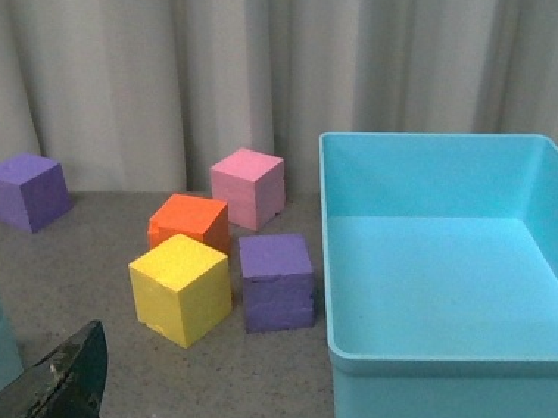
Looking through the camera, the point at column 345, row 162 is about 635 millimeters away.
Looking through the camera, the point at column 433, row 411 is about 364 millimeters away.
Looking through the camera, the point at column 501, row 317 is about 515 millimeters away.
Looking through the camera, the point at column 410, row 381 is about 347 millimeters away.
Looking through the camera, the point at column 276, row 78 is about 688 millimeters away.
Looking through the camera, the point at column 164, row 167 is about 715 millimeters away.
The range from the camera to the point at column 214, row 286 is 492 millimeters.
